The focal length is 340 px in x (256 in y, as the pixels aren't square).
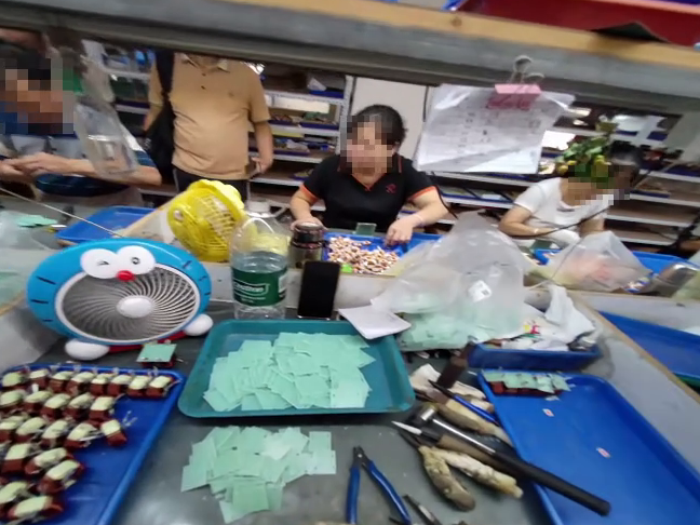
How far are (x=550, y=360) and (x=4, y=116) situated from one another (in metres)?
1.65

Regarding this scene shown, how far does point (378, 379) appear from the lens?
0.55 m

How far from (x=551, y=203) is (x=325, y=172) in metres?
0.95

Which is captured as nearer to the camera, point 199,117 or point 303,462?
point 303,462

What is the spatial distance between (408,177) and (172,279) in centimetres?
104.5

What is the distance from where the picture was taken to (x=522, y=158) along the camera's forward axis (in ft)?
1.29

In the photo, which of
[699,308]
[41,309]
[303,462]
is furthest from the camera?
[699,308]

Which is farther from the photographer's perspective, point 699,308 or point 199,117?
point 199,117

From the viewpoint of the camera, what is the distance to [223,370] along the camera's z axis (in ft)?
1.71

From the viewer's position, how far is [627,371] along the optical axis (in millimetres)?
592

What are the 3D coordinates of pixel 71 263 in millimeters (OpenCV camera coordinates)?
(-370, 4, 447)

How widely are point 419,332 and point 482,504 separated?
1.101 ft

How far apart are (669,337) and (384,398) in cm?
79.9

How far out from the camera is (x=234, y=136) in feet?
5.33

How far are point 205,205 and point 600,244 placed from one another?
912 mm

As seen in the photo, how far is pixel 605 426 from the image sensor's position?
53.1 centimetres

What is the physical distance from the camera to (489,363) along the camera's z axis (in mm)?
615

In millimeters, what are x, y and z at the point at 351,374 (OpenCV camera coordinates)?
(1, 252, 546)

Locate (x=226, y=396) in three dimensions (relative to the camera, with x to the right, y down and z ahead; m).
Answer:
(-0.186, 0.267, 0.475)

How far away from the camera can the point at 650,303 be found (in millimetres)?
830

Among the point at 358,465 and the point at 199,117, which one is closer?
the point at 358,465

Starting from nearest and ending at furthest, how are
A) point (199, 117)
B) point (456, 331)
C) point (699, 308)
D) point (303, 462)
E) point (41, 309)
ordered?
point (303, 462)
point (41, 309)
point (456, 331)
point (699, 308)
point (199, 117)

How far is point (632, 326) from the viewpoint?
83.6 cm
